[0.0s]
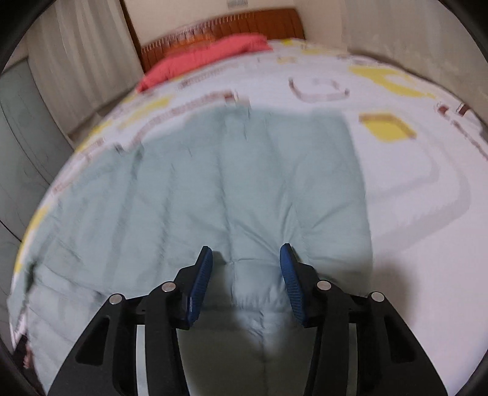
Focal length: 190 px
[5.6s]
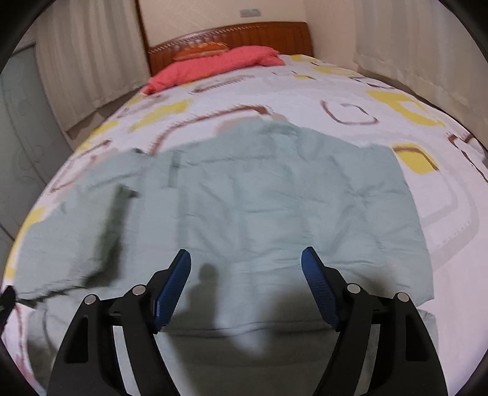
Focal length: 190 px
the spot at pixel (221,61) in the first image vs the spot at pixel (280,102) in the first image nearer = spot at pixel (280,102) in the first image
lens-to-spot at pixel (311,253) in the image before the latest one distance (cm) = 11
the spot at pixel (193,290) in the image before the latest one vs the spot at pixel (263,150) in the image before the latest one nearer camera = spot at pixel (193,290) in the image before the latest one
